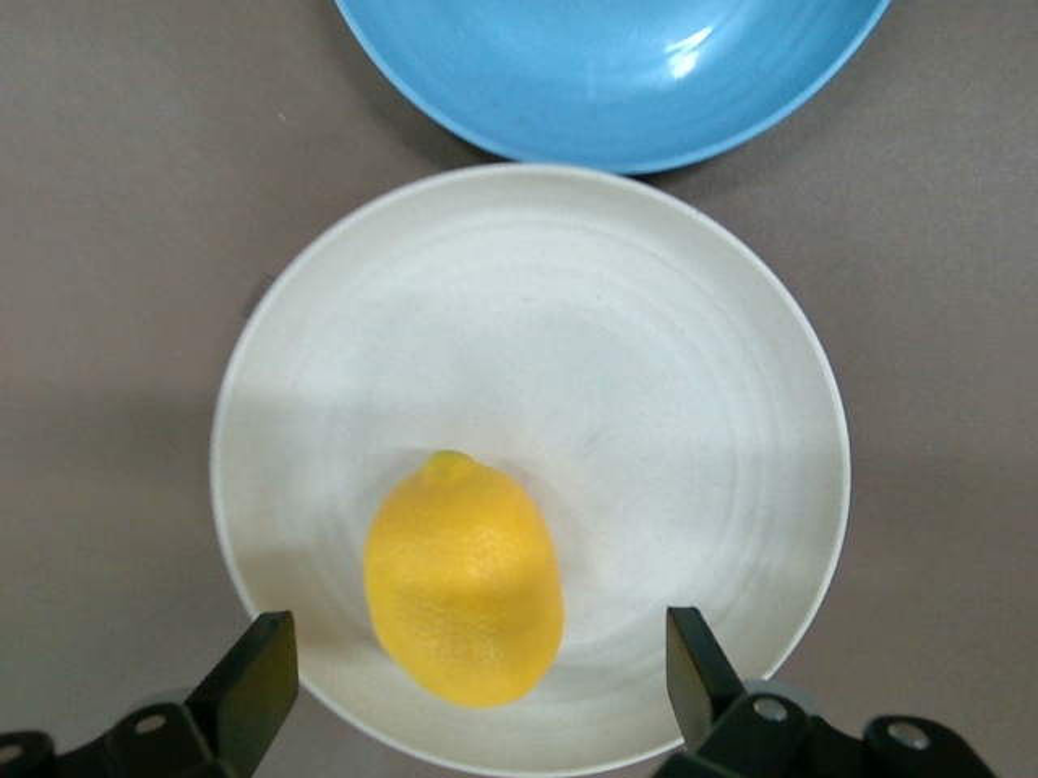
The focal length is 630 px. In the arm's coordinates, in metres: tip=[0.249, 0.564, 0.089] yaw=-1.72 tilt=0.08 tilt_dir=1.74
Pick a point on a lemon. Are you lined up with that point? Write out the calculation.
Lemon: at (466, 581)
Spot straight below the gripper: (490, 586)
Offset right in the picture ≈ -0.007 m
Offset up in the picture ≈ 0.002 m
Picture right, in the arm's axes = (cos(yaw), sin(yaw)) = (cos(-1.72), sin(-1.72)) = (-0.149, -0.989)
Picture up, in the arm's axes = (-sin(yaw), cos(yaw)) = (0.989, -0.149)
Move = offset right × picture right + offset up × picture up = -0.007 × (-0.149, -0.989) + 0.002 × (0.989, -0.149) = (0.003, 0.007) m
Target = tip + move = (0.249, 0.564) + (0.003, 0.007) = (0.252, 0.571) m
Length of the move = √(0.003² + 0.007²) = 0.008 m
Lined up (within 0.02 m)? 0.008 < 0.02, so yes
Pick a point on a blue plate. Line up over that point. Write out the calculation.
Blue plate: at (618, 81)
Spot straight below the gripper: (490, 586)
Offset right in the picture ≈ 0.041 m
Offset up in the picture ≈ 0.158 m
Picture right, in the arm's axes = (cos(yaw), sin(yaw)) = (cos(-1.72), sin(-1.72)) = (-0.149, -0.989)
Picture up, in the arm's axes = (-sin(yaw), cos(yaw)) = (0.989, -0.149)
Move = offset right × picture right + offset up × picture up = 0.041 × (-0.149, -0.989) + 0.158 × (0.989, -0.149) = (0.150, -0.064) m
Target = tip + move = (0.249, 0.564) + (0.150, -0.064) = (0.399, 0.500) m
Length of the move = √(0.150² + (-0.064)²) = 0.163 m
Lined up already (within 0.02 m)? 0.163 ≥ 0.02, so no
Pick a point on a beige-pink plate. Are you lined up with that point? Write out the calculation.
Beige-pink plate: at (649, 389)
Spot straight below the gripper: (490, 586)
Offset right in the picture ≈ 0.052 m
Offset up in the picture ≈ 0.050 m
Picture right, in the arm's axes = (cos(yaw), sin(yaw)) = (cos(-1.72), sin(-1.72)) = (-0.149, -0.989)
Picture up, in the arm's axes = (-sin(yaw), cos(yaw)) = (0.989, -0.149)
Move = offset right × picture right + offset up × picture up = 0.052 × (-0.149, -0.989) + 0.050 × (0.989, -0.149) = (0.042, -0.059) m
Target = tip + move = (0.249, 0.564) + (0.042, -0.059) = (0.291, 0.505) m
Length of the move = √(0.042² + (-0.059)²) = 0.072 m
Lined up (within 0.02 m)? 0.072 ≥ 0.02, so no
